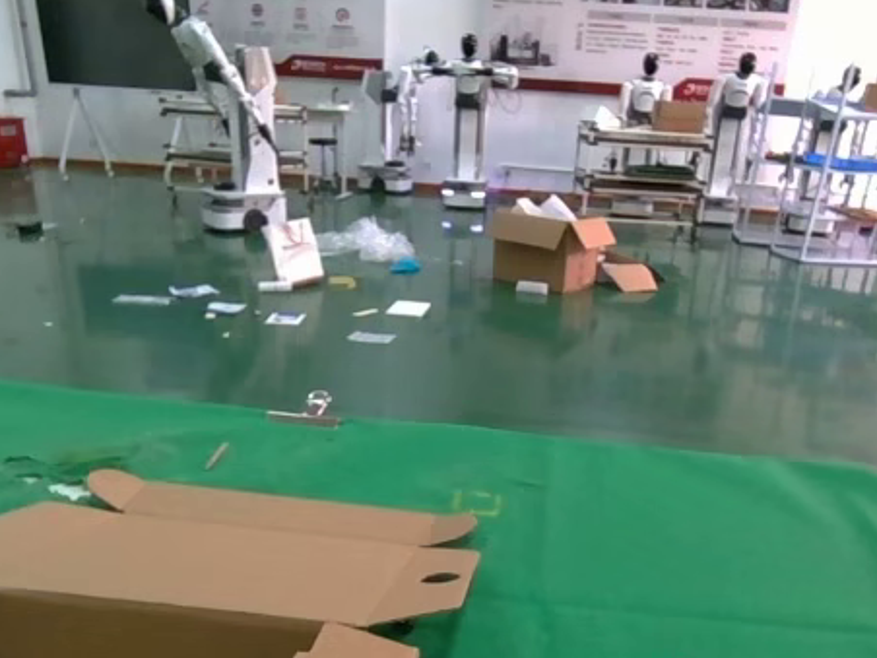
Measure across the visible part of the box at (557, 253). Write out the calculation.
Real size ≈ 55.8 cm
Endpoints: (496, 248), (598, 257)
Apparent size = √((598 − 496)² + (257 − 248)²) = 102 px
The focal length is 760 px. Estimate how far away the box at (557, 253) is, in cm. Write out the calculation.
Distance from the camera = focal length × real size / apparent size = 760 × 55.8 / 102 = 415.8 cm
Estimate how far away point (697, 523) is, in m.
0.613
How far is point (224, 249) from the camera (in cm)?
437.8
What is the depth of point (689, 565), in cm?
55.7
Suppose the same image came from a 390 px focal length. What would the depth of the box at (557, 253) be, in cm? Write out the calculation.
Distance from the camera = focal length × real size / apparent size = 390 × 55.8 / 102 = 213.4 cm
